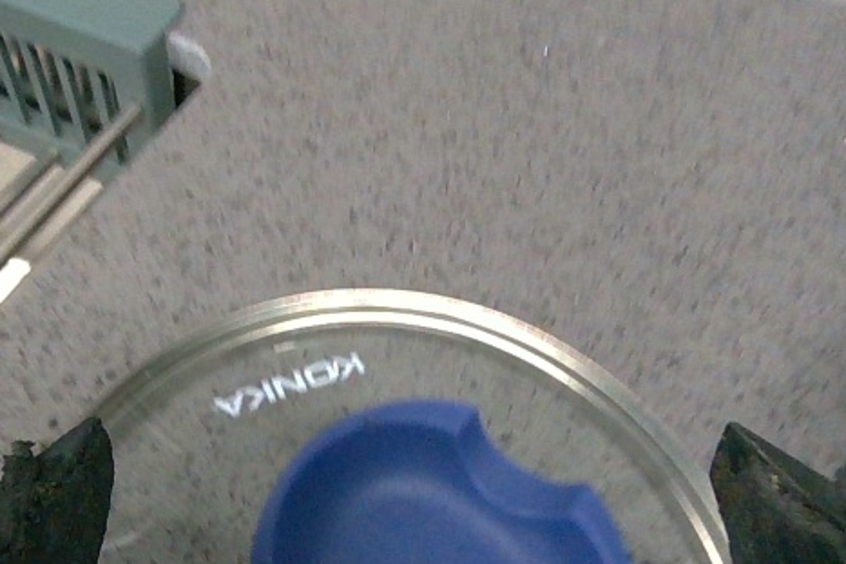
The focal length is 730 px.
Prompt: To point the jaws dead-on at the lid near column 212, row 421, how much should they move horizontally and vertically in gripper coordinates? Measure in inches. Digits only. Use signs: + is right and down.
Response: (-1.6, 1.7)

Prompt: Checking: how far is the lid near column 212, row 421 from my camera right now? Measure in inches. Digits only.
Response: 6.9

